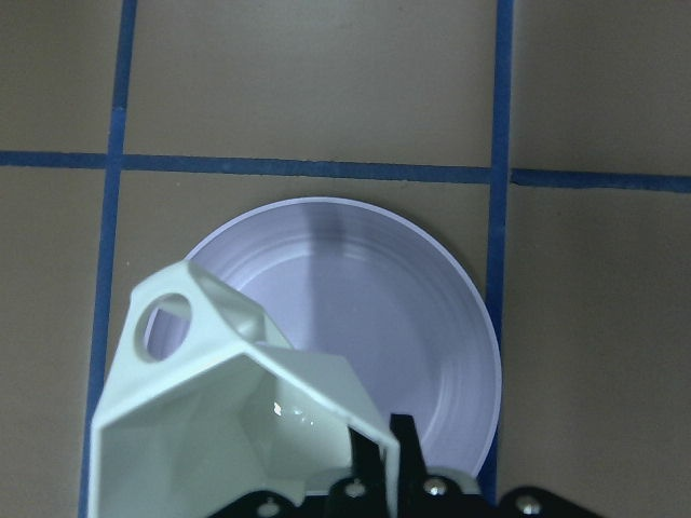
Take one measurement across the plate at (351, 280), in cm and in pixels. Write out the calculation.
True size: about 16.7 cm
Edge pixels: (262, 206), (498, 409)
Size in the image = sqrt((498 - 262)^2 + (409 - 206)^2) = 311 px
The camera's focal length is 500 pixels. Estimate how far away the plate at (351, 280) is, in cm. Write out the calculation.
Depth = focal length * true size / size in the image = 500 * 16.7 / 311 = 26.8 cm
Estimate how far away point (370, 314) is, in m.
0.291
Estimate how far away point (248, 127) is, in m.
0.306
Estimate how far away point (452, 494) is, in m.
0.111
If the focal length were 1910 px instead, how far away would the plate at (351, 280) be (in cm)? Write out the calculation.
Depth = focal length * true size / size in the image = 1910 * 16.7 / 311 = 102.6 cm
